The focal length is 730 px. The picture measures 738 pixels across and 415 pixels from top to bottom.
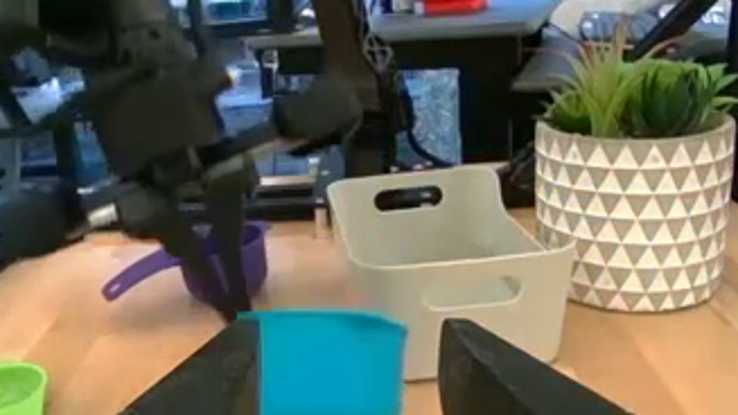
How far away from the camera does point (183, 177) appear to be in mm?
343

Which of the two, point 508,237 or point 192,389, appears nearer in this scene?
point 192,389

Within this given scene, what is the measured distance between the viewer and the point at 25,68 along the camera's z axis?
1.038 ft

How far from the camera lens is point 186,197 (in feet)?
1.212

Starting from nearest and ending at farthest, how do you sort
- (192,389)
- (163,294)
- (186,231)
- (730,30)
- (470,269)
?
1. (192,389)
2. (186,231)
3. (470,269)
4. (163,294)
5. (730,30)

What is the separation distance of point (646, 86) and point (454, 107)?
654 mm

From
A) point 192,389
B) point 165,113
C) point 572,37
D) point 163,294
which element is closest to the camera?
point 192,389

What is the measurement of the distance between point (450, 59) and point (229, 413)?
3.539 feet

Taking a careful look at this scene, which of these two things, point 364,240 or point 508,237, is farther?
point 364,240

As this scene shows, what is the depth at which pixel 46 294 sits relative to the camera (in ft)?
2.020

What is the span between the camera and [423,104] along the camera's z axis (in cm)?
116.9

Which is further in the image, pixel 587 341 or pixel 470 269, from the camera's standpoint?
pixel 587 341

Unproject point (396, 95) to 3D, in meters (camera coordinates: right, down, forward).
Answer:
(0.025, -0.112, 0.748)

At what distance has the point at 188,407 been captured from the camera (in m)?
0.073

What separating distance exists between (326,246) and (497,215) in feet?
0.589

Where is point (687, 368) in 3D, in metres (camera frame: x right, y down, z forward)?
(0.192, 0.099, 0.469)

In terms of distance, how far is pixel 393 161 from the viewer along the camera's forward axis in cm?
77.3

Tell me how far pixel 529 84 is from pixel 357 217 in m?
0.570

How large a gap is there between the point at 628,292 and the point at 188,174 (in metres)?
0.335

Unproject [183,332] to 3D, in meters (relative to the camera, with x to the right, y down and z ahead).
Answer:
(-0.140, 0.094, 0.536)

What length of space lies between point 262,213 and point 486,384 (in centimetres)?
70.4

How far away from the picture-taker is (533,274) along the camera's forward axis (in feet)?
1.461

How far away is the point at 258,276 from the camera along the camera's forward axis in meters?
0.594
